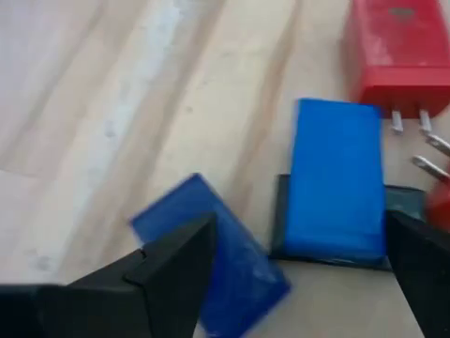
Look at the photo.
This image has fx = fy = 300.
Query: The glossy smooth blue plastic block seen at (336, 210) less wide than 2 cm?
A. Yes
B. No
Result: B
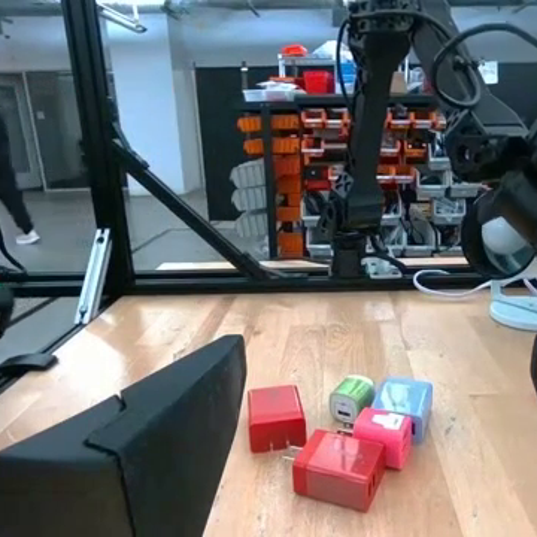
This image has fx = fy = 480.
Query: The red plug block seen at (276, 416) less wide than 2 cm?
A. No
B. Yes
Result: A
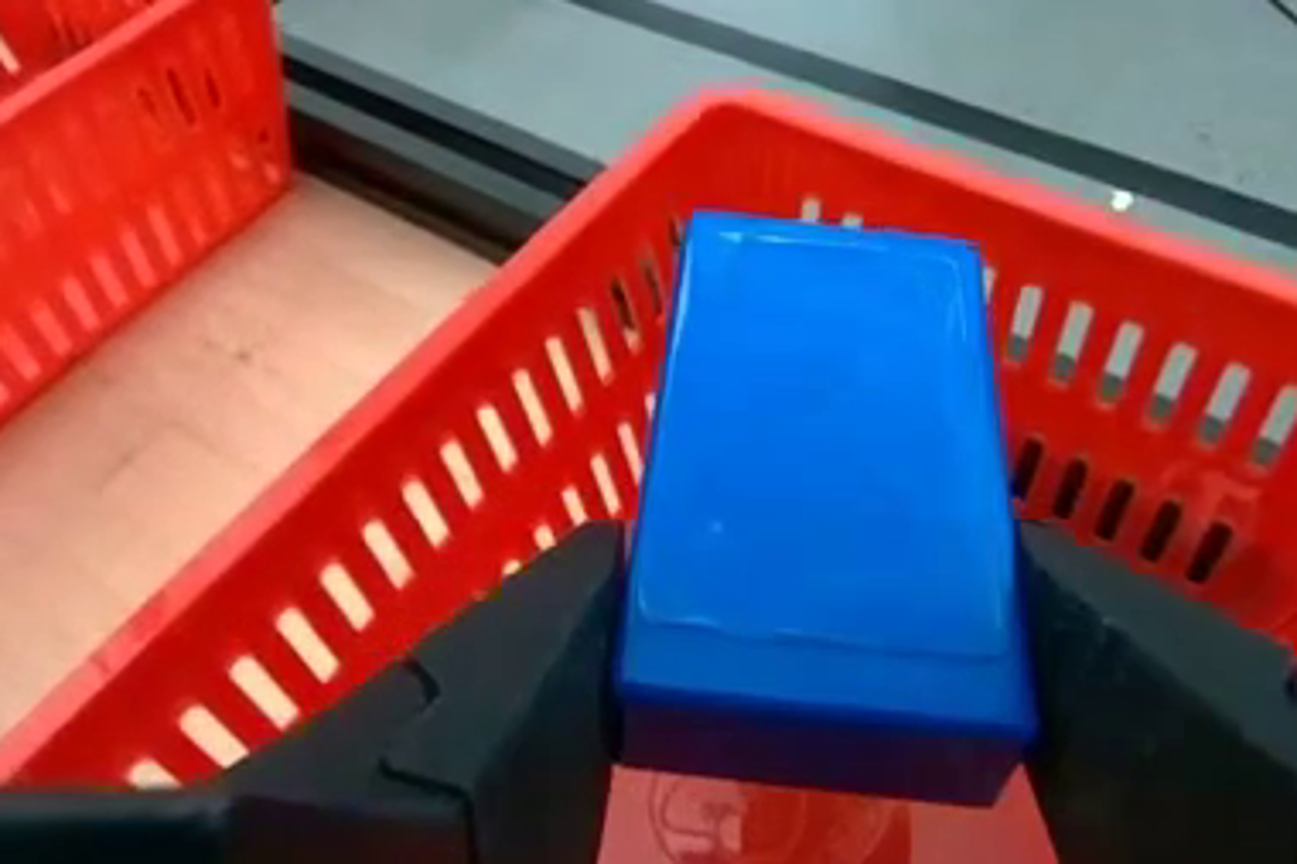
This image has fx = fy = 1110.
Query: The blue block seen at (824, 643) less wide than 1.5 cm?
A. Yes
B. No
Result: B
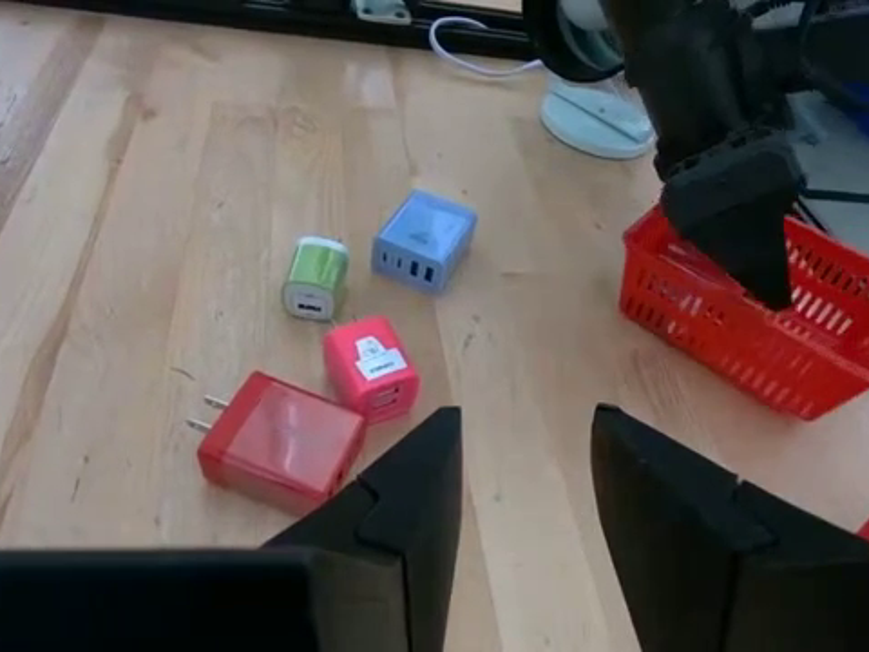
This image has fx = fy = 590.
Query: The small red blocky plug adapter seen at (277, 451) less wide than 10 cm?
A. Yes
B. No
Result: A
